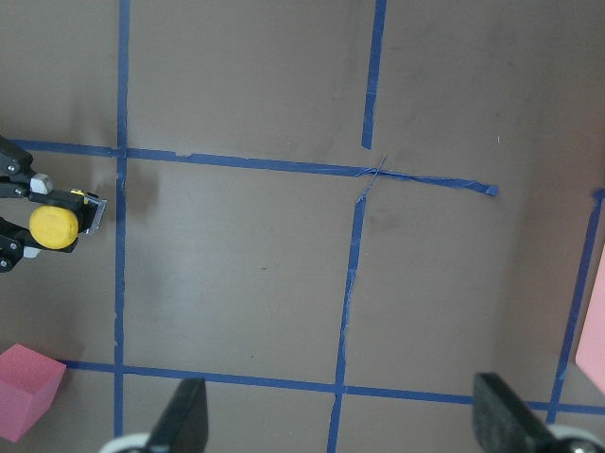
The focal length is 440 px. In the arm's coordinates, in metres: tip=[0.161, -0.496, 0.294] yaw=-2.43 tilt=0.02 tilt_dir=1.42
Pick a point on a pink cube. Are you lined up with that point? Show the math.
Pink cube: at (30, 377)
Spot straight below the gripper: (323, 250)
Gap right in the image ≈ -0.300 m
Gap up in the image ≈ -0.120 m
Image right, in the arm's axes = (cos(yaw), sin(yaw)) = (cos(-2.43), sin(-2.43)) = (-0.757, -0.653)
Image up, in the arm's axes = (-sin(yaw), cos(yaw)) = (0.653, -0.757)
Move = gap right × image right + gap up × image up = -0.300 × (-0.757, -0.653) + (-0.120) × (0.653, -0.757) = (0.149, 0.287) m
New position = tip + move = (0.161, -0.496) + (0.149, 0.287) = (0.310, -0.209) m
Distance to move = √(0.149² + 0.287²) = 0.323 m
Lined up (within 0.02 m)? 0.323 ≥ 0.02, so no
